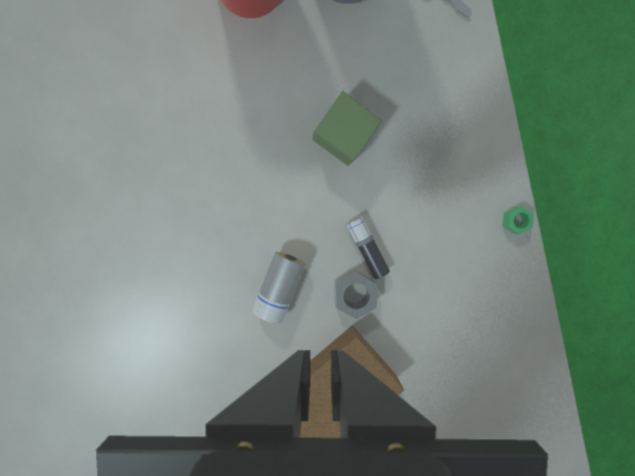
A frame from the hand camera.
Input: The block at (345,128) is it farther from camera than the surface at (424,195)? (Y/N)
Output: N
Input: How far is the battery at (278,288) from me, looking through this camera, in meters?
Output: It's roughly 0.271 meters from the lens.
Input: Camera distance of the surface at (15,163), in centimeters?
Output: It's about 28.0 centimeters away.
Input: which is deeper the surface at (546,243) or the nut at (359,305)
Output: The more distant is the surface at (546,243).
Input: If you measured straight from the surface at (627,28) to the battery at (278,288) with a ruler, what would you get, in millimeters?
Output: Straight line: 1606 millimeters.
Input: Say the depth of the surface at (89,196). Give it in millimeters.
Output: Close to 285 millimeters.
